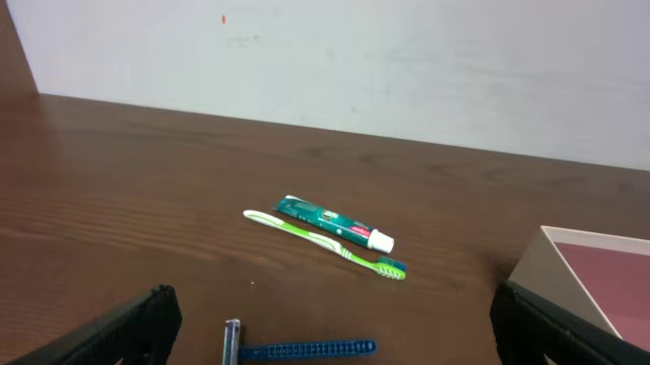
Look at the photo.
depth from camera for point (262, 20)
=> That's 53.0 cm.
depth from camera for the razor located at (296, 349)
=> That's 24.7 cm.
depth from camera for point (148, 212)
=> That's 36.5 cm.
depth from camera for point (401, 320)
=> That's 28.4 cm.
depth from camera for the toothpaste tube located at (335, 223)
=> That's 36.0 cm.
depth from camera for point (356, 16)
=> That's 51.8 cm.
